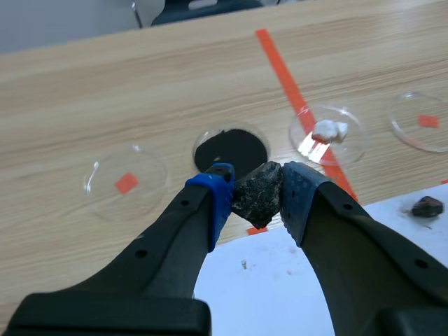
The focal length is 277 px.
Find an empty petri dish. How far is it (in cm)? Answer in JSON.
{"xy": [126, 181], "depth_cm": 30.6}
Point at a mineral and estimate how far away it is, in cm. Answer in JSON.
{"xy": [258, 187], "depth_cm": 14.0}
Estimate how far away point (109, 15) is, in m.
0.83
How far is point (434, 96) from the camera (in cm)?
36.1
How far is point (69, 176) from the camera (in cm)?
31.2
